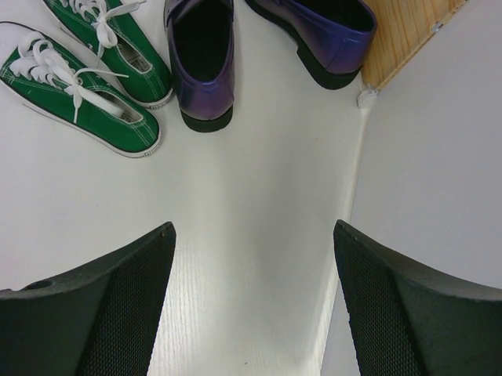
### To centre the green sneakers in the frame, would a right or left pan of the camera help?
left

### In a list sorted by decreasing x-coordinate, would an object exactly at the image centre come before or after the green sneakers?
before

